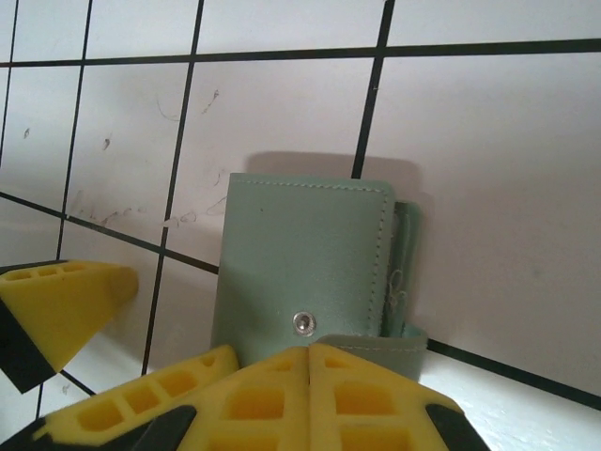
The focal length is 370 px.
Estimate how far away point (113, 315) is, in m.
0.204
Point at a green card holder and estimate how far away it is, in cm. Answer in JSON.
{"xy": [317, 249], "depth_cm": 12.8}
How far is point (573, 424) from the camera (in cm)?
10.7
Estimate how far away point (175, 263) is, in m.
0.191
